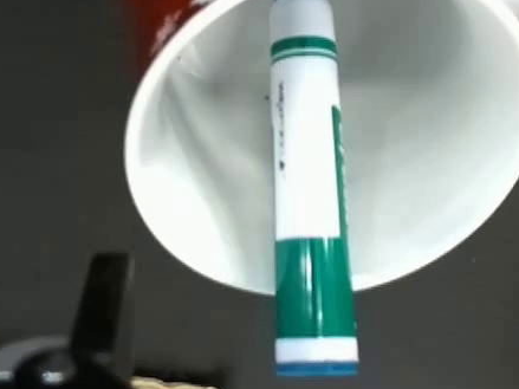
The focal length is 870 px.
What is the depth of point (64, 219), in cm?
32.4
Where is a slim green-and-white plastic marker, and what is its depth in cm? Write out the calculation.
Position in the image: (315, 289)
Opposite edges: (275, 176), (343, 174)
Size in pixels = sqrt((343 - 275)^2 + (176 - 174)^2) = 68 px
Actual size: about 1.7 cm
Distance = focal length * actual size / size in pixels = 870 * 1.7 / 68 = 21.8 cm
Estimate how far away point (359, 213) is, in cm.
23.8
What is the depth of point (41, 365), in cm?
11.5
